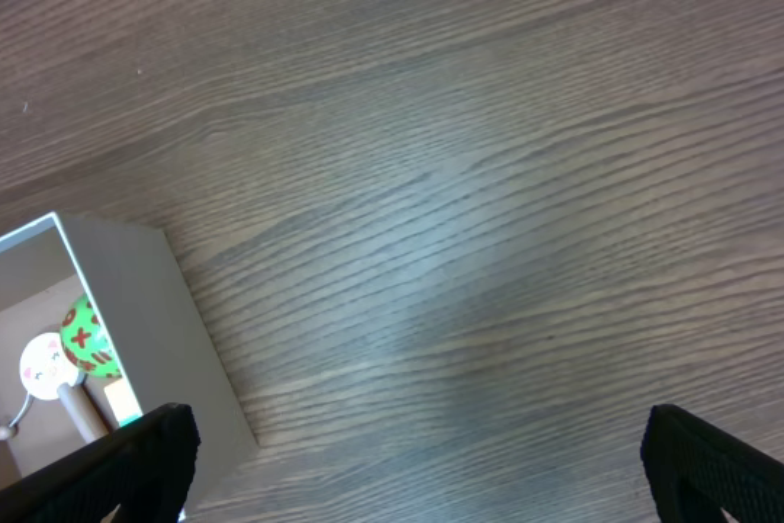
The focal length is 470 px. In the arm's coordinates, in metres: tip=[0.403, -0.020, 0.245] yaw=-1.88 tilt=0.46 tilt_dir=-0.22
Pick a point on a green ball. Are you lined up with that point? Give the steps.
Green ball: pixel (86, 343)
Where the gripper would land: (429, 318)
Gap right in the image ~ -0.217 m
Gap up in the image ~ -0.014 m
Image right, in the arm's axes = (cos(yaw), sin(yaw)) = (cos(-1.88), sin(-1.88)) = (-0.304, -0.953)
Image up, in the arm's axes = (-sin(yaw), cos(yaw)) = (0.953, -0.304)
Move = gap right * image right + gap up * image up = -0.217 * (-0.304, -0.953) + (-0.014) * (0.953, -0.304) = (0.053, 0.211) m
Goal = tip + move = (0.403, -0.020) + (0.053, 0.211) = (0.456, 0.191) m
Distance to move = sqrt(0.053**2 + 0.211**2) = 0.218 m
Lined up (within 0.02 m)? 0.218 >= 0.02, so no
